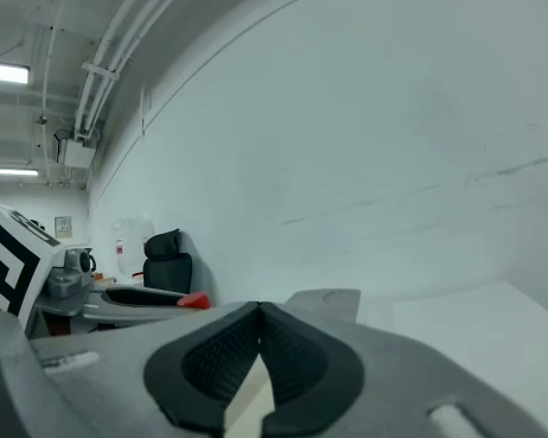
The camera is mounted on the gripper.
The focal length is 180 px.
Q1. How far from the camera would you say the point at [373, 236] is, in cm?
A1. approx. 51.4 cm

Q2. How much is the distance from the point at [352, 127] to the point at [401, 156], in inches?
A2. approx. 6.9 in

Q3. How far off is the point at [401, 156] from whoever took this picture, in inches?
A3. approx. 18.0 in

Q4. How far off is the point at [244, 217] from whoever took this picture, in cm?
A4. approx. 74.0 cm

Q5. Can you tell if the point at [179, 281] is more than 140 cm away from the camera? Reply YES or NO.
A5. NO

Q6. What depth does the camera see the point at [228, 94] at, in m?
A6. approx. 0.759 m

